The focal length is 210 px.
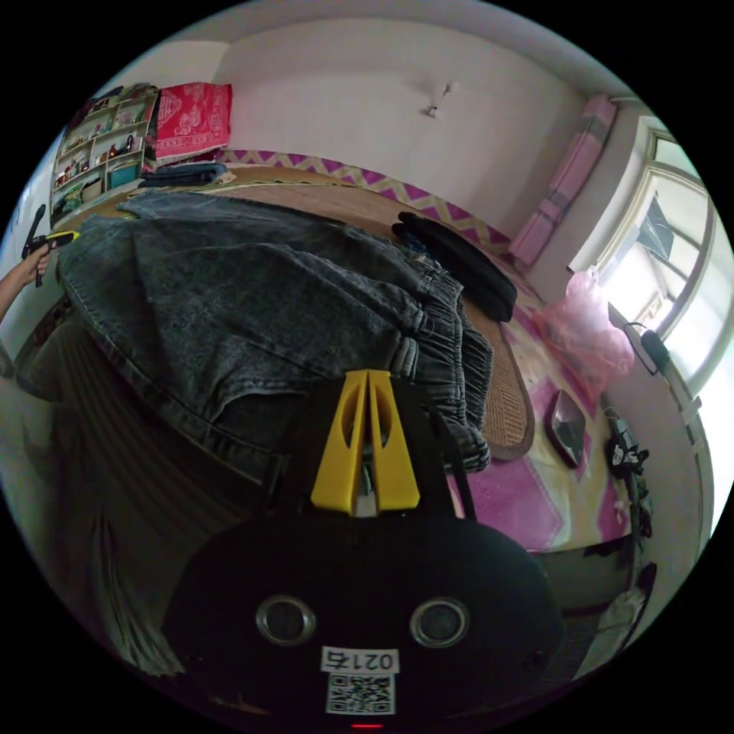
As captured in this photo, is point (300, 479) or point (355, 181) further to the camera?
point (355, 181)

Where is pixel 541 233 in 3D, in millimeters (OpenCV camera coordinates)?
(1435, -1134, 1206)

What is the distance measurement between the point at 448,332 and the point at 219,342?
0.297 m

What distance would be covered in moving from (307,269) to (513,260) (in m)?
2.244

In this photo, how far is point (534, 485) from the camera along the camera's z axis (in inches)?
9.33

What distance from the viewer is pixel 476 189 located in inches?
55.09

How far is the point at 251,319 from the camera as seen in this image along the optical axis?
0.242 metres

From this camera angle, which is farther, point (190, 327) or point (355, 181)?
point (355, 181)

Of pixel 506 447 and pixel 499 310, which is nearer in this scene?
pixel 506 447

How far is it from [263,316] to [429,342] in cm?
21.8

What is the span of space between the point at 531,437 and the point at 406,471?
0.329m

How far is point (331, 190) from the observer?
0.982 metres

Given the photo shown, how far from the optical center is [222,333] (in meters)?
0.217

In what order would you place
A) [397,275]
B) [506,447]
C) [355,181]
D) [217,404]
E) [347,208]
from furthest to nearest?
[355,181]
[347,208]
[397,275]
[506,447]
[217,404]

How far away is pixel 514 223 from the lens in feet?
4.860

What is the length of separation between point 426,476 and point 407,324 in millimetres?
250

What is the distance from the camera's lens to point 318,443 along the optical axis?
0.076 meters

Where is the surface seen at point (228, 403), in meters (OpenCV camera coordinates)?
(-0.131, 0.030, 0.180)

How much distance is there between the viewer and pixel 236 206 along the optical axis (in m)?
0.435

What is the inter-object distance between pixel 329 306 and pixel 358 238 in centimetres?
27.0

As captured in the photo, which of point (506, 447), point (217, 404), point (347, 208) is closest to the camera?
point (217, 404)

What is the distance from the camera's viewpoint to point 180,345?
18.9 cm

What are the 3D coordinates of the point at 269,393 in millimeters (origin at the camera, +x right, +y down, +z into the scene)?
(-96, 21, 199)
